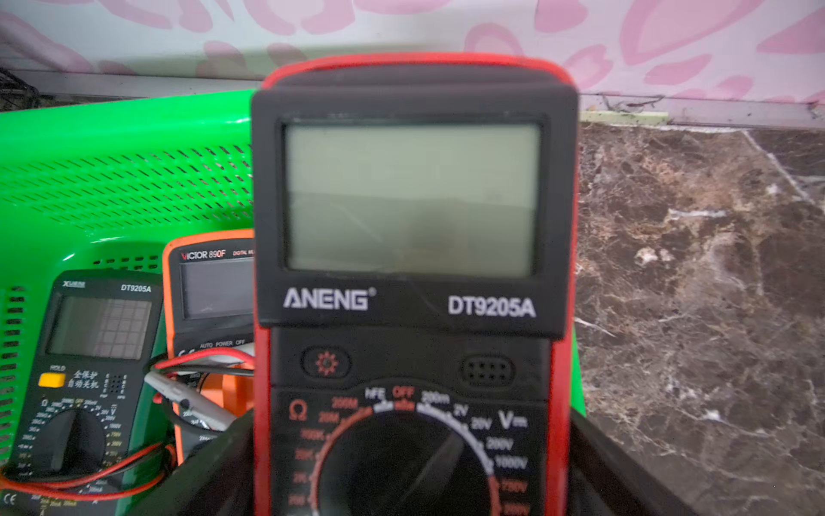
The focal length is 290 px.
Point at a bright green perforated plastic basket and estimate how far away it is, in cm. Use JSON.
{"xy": [121, 176], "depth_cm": 16.1}
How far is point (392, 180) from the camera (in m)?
0.069
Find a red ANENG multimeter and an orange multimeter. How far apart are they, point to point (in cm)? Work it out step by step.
Red ANENG multimeter: pixel (417, 153), depth ≈ 6.8 cm
Orange multimeter: pixel (207, 262), depth ≈ 17.2 cm
Gap across the image ≈ 12.4 cm
Depth gap = 17.2 - 6.8 = 10.4 cm
Straight-line distance = √(gap across the image² + depth gap²) = √(12.4² + 10.4²) = 16.2 cm
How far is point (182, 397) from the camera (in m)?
0.155
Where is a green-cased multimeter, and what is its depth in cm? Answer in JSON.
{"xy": [90, 418], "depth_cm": 17.6}
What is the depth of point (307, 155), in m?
0.067
